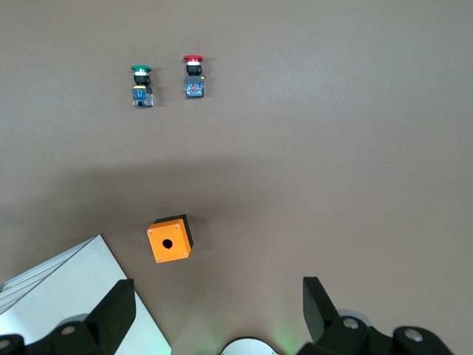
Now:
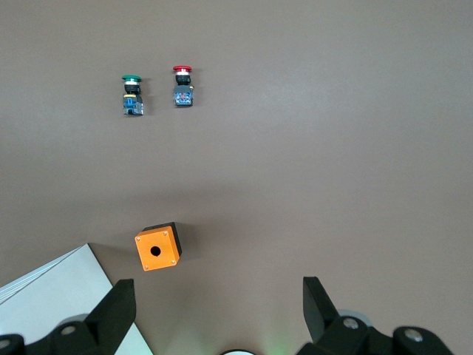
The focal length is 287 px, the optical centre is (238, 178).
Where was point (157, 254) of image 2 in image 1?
[169, 246]
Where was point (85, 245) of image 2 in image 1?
[98, 235]
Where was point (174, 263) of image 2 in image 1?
[186, 256]
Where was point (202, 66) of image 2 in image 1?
[213, 56]
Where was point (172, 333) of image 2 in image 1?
[184, 321]
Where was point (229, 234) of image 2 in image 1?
[240, 227]
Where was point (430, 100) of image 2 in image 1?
[453, 91]
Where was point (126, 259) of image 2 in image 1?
[138, 250]
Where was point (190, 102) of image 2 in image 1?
[201, 93]
